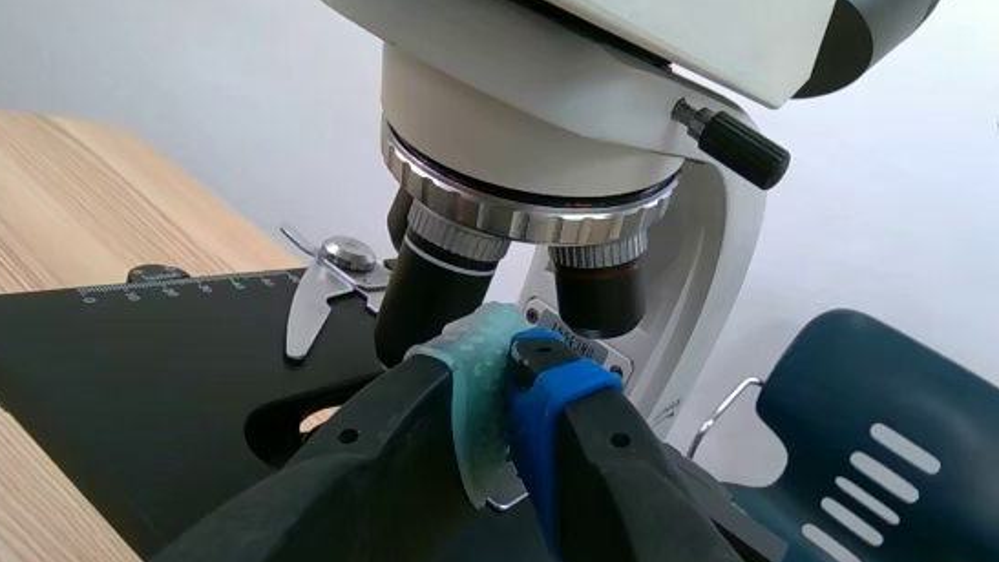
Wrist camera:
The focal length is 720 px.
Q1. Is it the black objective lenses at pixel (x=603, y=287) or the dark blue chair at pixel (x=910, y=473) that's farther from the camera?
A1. the dark blue chair

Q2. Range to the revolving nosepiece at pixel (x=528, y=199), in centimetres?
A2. approximately 13.9 cm

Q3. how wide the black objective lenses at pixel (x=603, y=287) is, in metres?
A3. approximately 0.020 m

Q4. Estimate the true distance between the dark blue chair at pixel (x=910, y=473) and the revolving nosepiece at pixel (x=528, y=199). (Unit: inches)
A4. approximately 42.2 in

